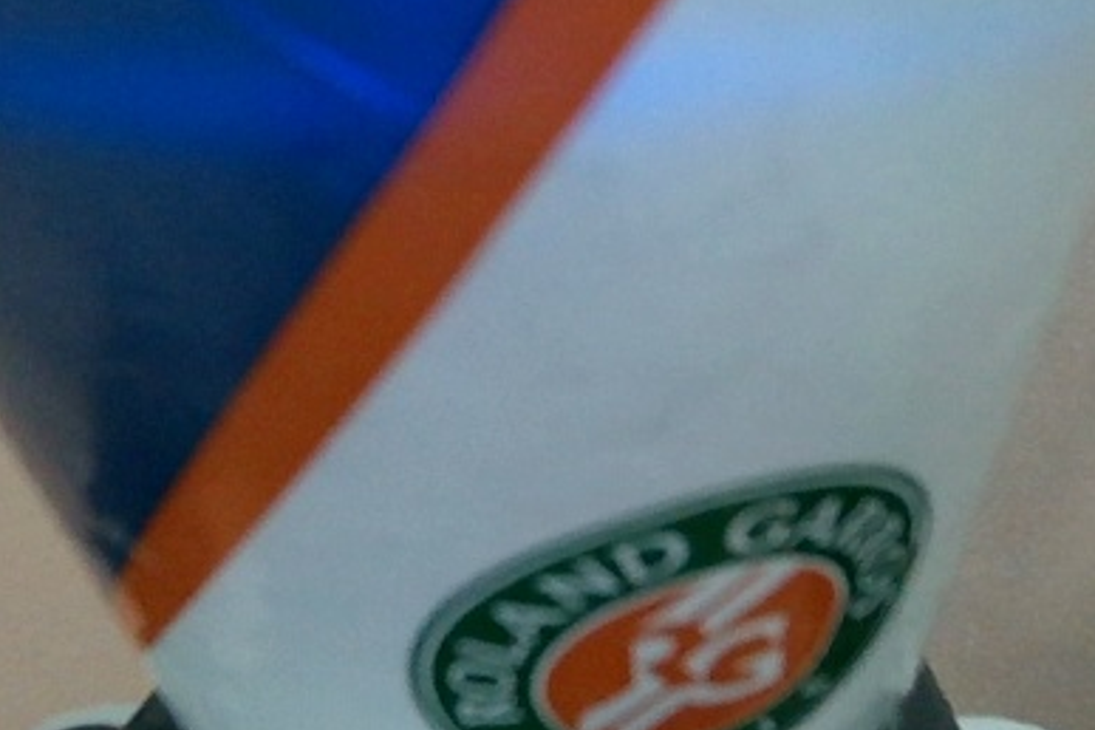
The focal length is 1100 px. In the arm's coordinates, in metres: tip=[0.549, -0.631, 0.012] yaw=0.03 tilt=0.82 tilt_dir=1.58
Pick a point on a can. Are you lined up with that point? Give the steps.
Can: at (578, 148)
Going straight down, the gripper lands at: (573, 714)
Error right in the image ≈ 0.006 m
Error up in the image ≈ -0.024 m (as if seen from straight overhead; perspective puts the point's pixel above the landing spot)
Image right, in the arm's axes = (cos(yaw), sin(yaw)) = (cos(0.03), sin(0.03)) = (1.000, 0.030)
Image up, in the arm's axes = (-sin(yaw), cos(yaw)) = (-0.030, 1.000)
Move = error right * image right + error up * image up = 0.006 * (1.000, 0.030) + (-0.024) * (-0.030, 1.000) = (0.007, -0.024) m
New position = tip + move = (0.549, -0.631) + (0.007, -0.024) = (0.556, -0.655) m
Length of the move = sqrt(0.007^2 + (-0.024)^2) = 0.025 m
Lined up (within 0.02 m)? 0.025 >= 0.02, so no
